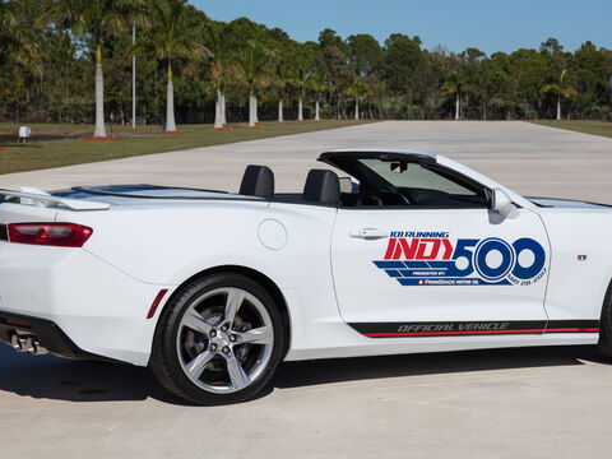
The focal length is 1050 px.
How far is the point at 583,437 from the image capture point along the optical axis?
5006 mm

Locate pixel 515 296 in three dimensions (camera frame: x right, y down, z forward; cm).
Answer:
(122, 39, 607)

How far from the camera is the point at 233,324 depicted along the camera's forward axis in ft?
18.3

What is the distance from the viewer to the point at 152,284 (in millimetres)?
5224

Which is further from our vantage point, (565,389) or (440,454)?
(565,389)

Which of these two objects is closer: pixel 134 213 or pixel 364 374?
pixel 134 213

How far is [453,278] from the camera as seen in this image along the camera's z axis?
591 centimetres

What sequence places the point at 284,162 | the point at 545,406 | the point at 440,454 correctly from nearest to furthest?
1. the point at 440,454
2. the point at 545,406
3. the point at 284,162

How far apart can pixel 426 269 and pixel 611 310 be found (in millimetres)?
1286

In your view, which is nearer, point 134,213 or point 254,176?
point 134,213

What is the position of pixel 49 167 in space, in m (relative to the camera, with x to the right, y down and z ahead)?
(-6.98, -1.68, 28.65)

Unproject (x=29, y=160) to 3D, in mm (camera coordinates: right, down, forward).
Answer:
(-8576, -2160, 32765)

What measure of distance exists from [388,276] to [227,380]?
1048mm

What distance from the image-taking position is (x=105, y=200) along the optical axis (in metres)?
5.62

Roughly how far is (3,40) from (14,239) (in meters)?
35.9

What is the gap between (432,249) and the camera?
230 inches

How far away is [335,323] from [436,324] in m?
0.61

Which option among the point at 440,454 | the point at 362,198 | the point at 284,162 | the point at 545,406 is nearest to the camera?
the point at 440,454

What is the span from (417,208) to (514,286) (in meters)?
0.73

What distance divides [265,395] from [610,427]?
186 centimetres

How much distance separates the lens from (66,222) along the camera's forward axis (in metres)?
5.15

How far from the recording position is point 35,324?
5.14 meters

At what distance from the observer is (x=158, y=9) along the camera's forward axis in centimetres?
7026
